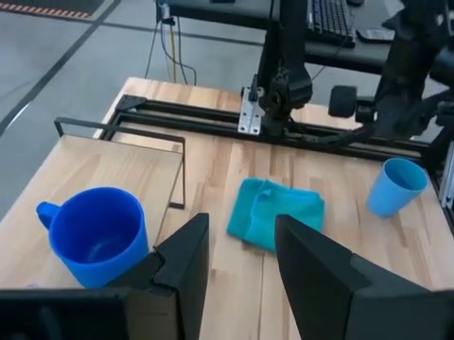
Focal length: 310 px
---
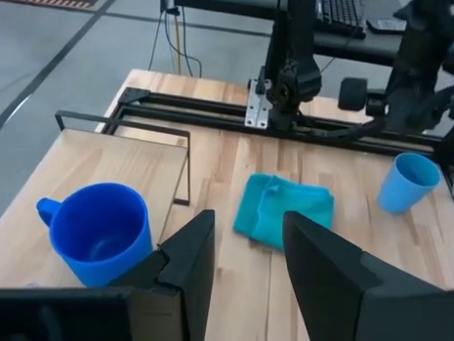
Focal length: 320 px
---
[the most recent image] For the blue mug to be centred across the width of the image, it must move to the right.
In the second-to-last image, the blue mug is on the left.
